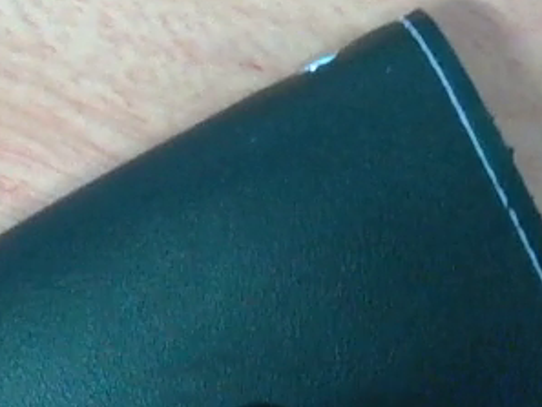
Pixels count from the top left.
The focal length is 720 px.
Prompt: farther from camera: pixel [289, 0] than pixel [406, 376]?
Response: Yes

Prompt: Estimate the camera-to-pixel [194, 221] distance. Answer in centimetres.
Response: 10.1cm

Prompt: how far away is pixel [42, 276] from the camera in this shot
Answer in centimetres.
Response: 10.4cm

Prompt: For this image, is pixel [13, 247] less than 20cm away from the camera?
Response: Yes

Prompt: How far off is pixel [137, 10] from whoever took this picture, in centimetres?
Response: 12.2cm

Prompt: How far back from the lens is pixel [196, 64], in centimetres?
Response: 12.1cm

